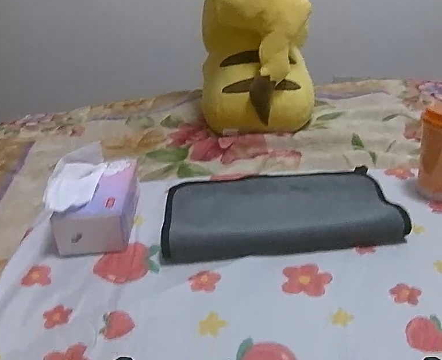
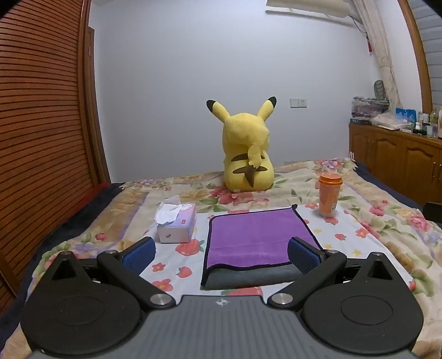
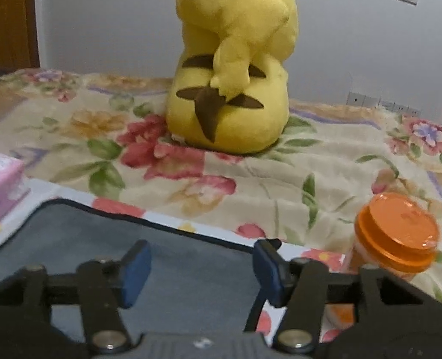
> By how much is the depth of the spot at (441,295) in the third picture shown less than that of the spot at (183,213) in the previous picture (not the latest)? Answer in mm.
264
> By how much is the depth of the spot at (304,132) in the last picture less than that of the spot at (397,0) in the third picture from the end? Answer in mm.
1020
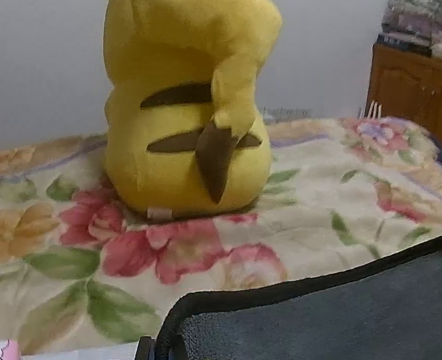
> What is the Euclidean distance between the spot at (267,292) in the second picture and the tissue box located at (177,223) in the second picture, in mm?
300
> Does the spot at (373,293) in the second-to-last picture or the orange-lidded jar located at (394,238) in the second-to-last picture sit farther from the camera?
orange-lidded jar located at (394,238) in the second-to-last picture
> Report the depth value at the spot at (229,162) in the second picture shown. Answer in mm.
938
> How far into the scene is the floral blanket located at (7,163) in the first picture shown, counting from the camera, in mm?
784
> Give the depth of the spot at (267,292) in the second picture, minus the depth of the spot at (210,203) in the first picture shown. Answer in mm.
-205
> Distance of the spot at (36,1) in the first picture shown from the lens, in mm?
1592
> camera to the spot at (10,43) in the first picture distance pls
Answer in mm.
1656
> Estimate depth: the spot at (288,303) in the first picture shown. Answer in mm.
401
